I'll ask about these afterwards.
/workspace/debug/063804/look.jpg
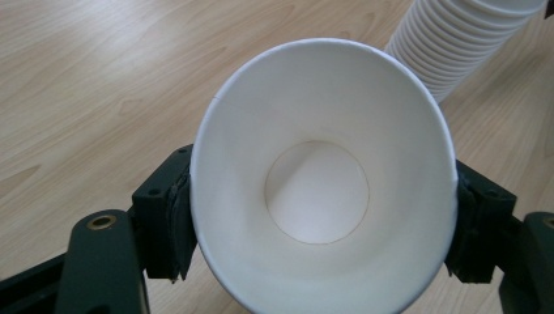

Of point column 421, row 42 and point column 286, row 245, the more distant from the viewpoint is point column 421, row 42.
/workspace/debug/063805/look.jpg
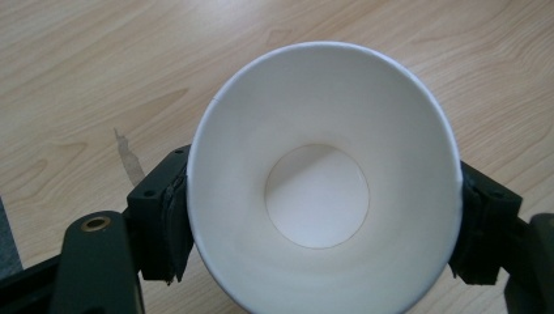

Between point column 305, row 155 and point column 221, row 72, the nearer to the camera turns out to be point column 305, row 155.
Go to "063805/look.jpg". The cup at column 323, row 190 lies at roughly 0.126 meters from the camera.
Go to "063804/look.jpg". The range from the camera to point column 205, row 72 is 0.251 meters.
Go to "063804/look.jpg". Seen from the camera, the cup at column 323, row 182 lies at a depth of 0.122 meters.
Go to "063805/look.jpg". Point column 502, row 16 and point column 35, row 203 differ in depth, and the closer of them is point column 35, row 203.
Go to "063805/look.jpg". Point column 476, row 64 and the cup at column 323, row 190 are 0.154 meters apart.
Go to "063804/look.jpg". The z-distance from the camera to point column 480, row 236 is 0.071 meters.
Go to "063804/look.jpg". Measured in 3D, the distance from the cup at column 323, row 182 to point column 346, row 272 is 0.042 meters.
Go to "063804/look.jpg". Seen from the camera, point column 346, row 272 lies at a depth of 0.088 meters.
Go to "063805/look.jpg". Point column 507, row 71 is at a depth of 0.190 meters.
